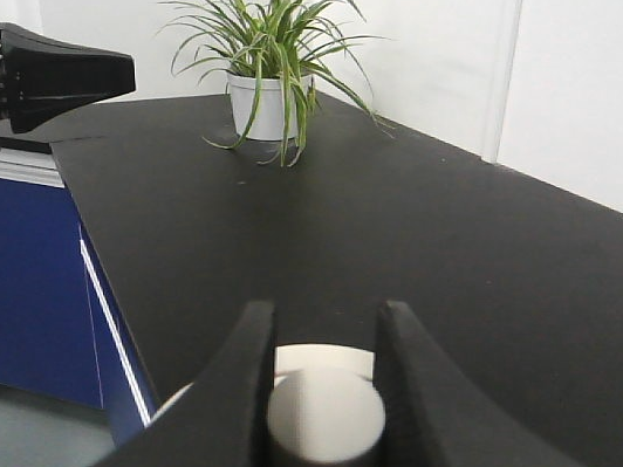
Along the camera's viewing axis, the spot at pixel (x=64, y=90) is 330 millimetres out.
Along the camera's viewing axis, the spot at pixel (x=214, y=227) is 810 millimetres out.
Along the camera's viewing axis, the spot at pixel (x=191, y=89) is 1516 millimetres out.
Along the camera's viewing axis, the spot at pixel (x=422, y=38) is 1219 millimetres out.
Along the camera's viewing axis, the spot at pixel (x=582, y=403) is 513 millimetres out.
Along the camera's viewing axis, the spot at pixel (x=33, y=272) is 1344 millimetres out.
